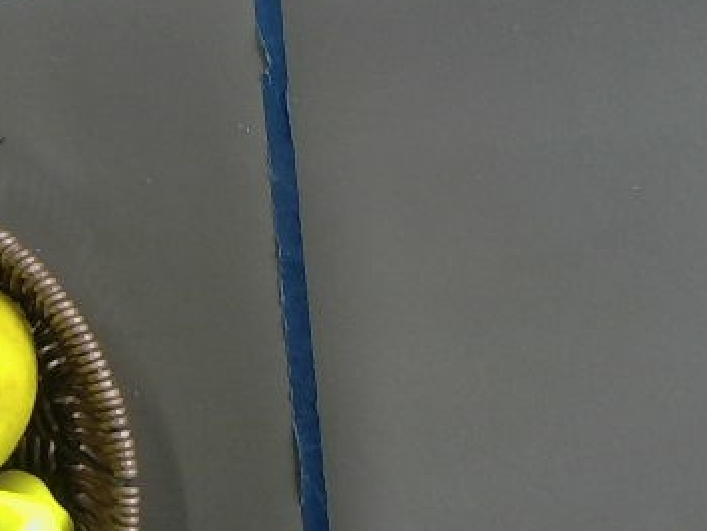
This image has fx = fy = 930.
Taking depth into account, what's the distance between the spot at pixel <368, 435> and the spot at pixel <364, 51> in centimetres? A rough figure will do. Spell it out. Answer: fourteen centimetres
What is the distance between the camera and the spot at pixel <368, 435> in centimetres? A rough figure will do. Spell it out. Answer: thirty-five centimetres
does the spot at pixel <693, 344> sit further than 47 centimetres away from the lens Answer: no
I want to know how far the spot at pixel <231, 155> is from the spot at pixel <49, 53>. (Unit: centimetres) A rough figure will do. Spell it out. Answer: eight centimetres
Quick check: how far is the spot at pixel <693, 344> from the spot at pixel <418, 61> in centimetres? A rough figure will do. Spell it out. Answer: fourteen centimetres
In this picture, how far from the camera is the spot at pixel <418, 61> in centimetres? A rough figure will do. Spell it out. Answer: thirty-three centimetres
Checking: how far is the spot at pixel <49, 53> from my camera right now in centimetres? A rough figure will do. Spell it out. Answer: thirty-five centimetres
